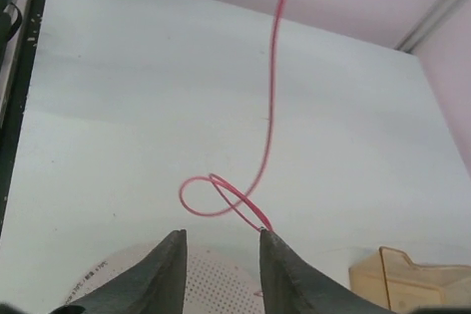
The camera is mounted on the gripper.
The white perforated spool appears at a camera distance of 339 millimeters.
